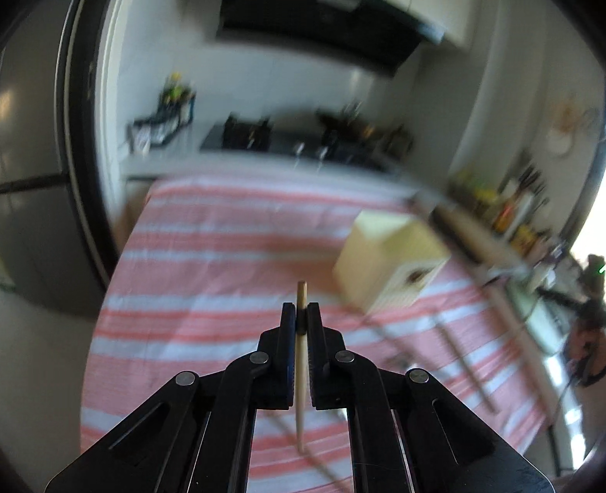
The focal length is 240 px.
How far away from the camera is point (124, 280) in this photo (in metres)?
0.317

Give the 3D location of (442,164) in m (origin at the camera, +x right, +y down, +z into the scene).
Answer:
(0.654, -0.384, 0.941)

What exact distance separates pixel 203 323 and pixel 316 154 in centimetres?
72.0

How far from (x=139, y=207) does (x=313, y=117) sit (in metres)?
0.931

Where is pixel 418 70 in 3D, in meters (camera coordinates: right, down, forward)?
(0.667, -1.014, 0.980)

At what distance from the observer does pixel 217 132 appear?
0.857 meters

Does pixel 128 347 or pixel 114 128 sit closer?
pixel 128 347

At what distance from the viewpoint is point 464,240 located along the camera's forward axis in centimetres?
61.6

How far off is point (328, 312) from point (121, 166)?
69.0cm

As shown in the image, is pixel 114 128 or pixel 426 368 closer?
pixel 426 368

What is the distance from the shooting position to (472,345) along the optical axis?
0.382 metres

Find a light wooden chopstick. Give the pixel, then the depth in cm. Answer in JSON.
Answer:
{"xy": [301, 380], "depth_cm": 11.5}

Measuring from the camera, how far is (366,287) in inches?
14.59

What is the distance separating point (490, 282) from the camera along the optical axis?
504 millimetres

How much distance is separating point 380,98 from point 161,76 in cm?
110.1

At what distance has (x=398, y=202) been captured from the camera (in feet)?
2.717

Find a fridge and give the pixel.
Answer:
(26, 186)

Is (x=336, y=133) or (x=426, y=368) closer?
(x=426, y=368)

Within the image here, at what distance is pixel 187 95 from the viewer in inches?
32.06
